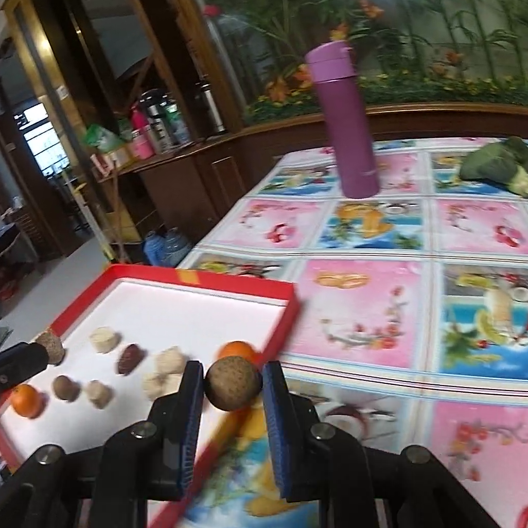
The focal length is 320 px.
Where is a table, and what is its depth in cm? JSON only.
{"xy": [491, 271], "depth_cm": 21.3}
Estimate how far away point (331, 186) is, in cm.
45.8
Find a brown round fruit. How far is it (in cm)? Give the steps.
Position in the image: (232, 382)
Edges: (233, 355), (233, 411)
Size in the image = 411 - 355 = 56 px
Actual size ≈ 2.1 cm
Depth = focal length × actual size / size in the image = 320 × 2.1 / 56 = 12.0 cm
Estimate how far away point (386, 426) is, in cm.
16.3
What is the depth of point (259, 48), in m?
1.060
